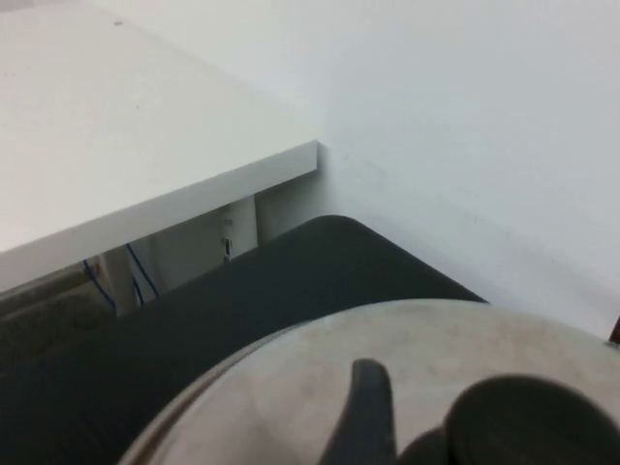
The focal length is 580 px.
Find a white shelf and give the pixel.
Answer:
[146, 145]

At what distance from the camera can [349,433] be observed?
89mm

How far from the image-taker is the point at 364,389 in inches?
3.99

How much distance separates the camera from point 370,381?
106 mm

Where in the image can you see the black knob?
(523,426)
